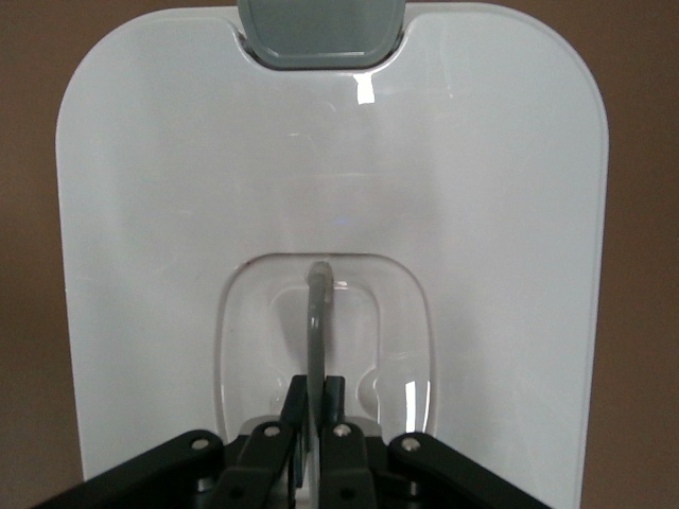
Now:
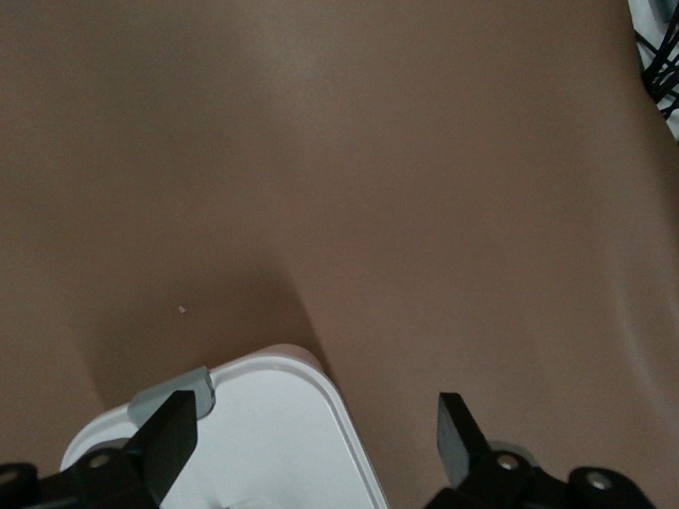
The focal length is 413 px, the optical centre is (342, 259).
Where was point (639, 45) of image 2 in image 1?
out of view
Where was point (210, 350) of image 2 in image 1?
out of view
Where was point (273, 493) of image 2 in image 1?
out of view
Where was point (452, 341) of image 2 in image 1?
out of view
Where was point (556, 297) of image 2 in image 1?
out of view
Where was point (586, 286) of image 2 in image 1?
out of view
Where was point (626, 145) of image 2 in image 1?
out of view
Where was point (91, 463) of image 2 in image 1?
on the gripper
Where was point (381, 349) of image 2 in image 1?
out of view
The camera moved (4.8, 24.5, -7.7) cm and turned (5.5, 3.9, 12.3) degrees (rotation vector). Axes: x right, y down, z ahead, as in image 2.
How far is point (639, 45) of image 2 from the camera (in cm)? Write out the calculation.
Match in image 1: out of view, so can't triangulate
Depth by eye ≈ 46.4 cm
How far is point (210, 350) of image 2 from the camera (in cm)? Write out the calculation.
Match in image 1: out of view, so can't triangulate
Depth by eye ≈ 46.4 cm
